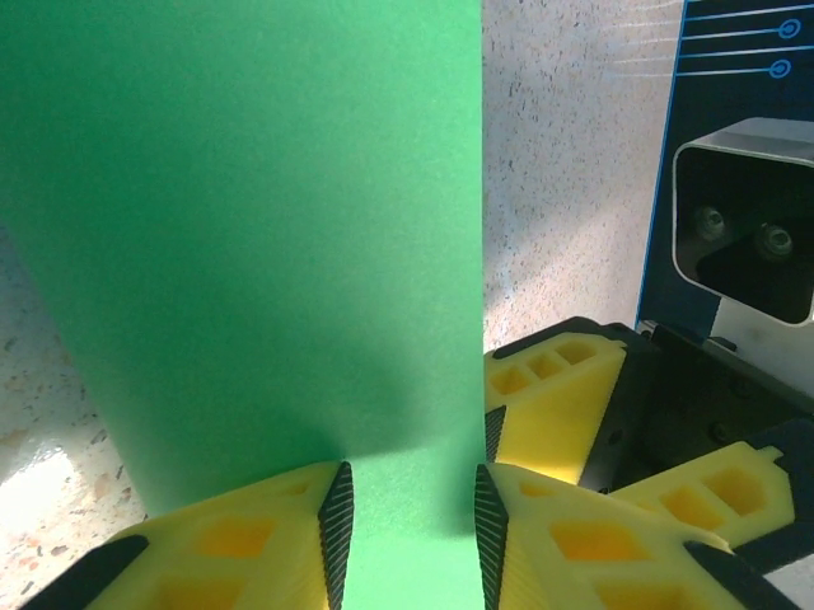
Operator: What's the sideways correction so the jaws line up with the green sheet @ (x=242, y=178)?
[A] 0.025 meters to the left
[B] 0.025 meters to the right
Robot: A
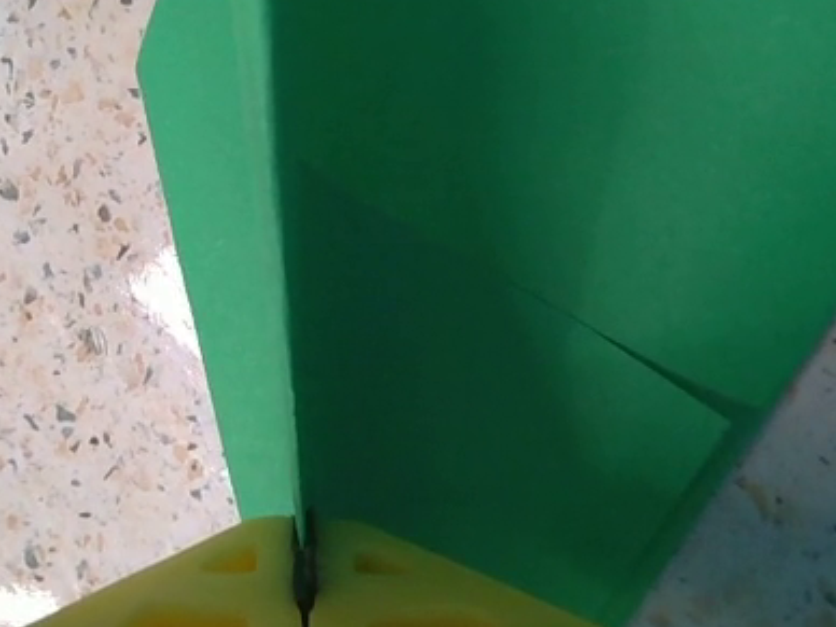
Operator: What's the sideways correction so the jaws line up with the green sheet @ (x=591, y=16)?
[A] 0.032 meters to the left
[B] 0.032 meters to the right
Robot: B
